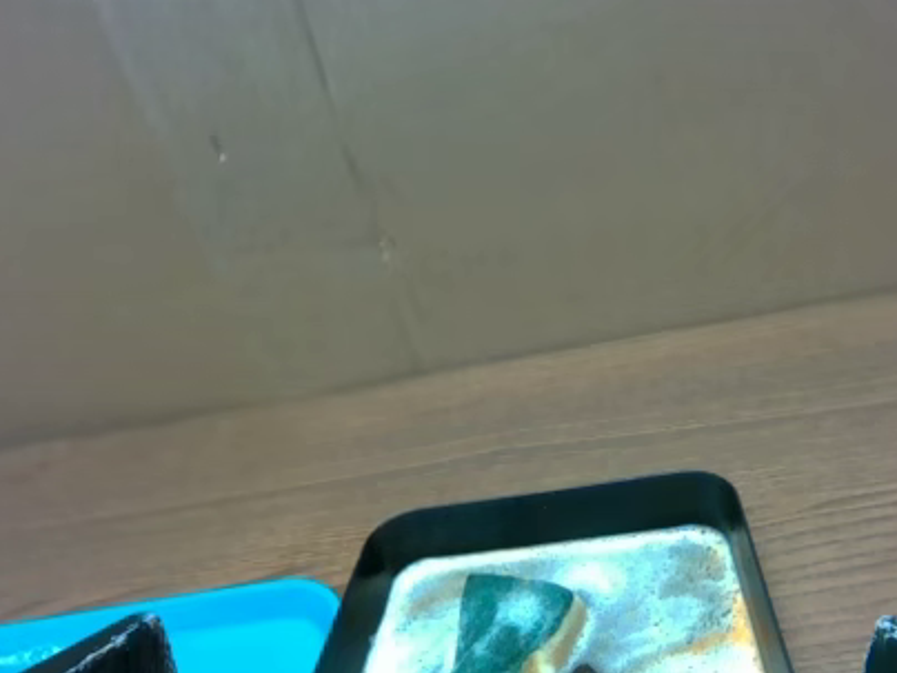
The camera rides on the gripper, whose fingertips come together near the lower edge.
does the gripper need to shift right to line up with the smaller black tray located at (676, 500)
yes
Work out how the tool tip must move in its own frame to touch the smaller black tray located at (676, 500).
8.1 cm right, then 13.1 cm down, then 23.8 cm forward
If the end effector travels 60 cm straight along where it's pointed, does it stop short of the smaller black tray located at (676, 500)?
no
